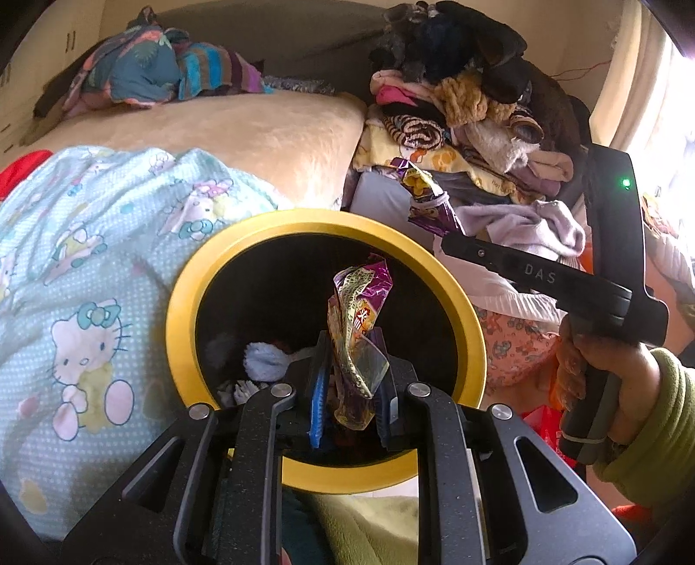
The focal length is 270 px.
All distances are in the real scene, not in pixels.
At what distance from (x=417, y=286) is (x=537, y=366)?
72.0cm

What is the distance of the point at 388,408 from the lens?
72 mm

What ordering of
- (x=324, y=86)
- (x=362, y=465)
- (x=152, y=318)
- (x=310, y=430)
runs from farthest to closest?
(x=324, y=86) → (x=152, y=318) → (x=362, y=465) → (x=310, y=430)

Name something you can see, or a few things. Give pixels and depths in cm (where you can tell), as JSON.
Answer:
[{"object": "Hello Kitty blanket", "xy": [95, 260]}, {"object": "bin", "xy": [190, 304], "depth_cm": 17.7}]

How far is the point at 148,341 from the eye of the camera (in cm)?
16.5

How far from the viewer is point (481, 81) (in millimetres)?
630

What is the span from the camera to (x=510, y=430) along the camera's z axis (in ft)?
0.18

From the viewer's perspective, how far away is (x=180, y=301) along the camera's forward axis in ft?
0.56

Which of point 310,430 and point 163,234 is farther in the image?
point 163,234

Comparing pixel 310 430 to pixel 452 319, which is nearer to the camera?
pixel 310 430

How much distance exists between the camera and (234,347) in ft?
0.98

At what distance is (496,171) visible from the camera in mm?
811

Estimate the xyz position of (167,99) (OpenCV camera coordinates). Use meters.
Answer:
(-0.706, -0.695, 0.693)

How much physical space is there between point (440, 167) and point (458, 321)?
2.604 ft

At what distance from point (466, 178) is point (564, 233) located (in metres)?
0.44

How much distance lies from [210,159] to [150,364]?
0.30 m

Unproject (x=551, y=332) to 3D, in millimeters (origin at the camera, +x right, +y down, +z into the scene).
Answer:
(501, 138, 505)

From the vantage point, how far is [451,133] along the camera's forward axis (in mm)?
830
